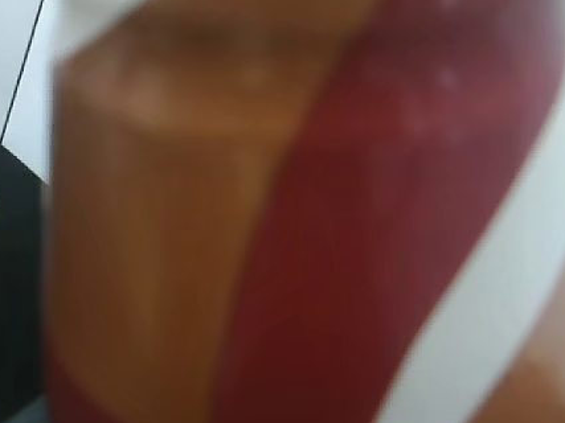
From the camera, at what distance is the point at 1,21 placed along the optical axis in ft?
1.94

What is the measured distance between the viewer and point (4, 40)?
23.63 inches

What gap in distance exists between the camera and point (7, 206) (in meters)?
0.55

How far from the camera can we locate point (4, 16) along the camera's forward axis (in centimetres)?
58.8
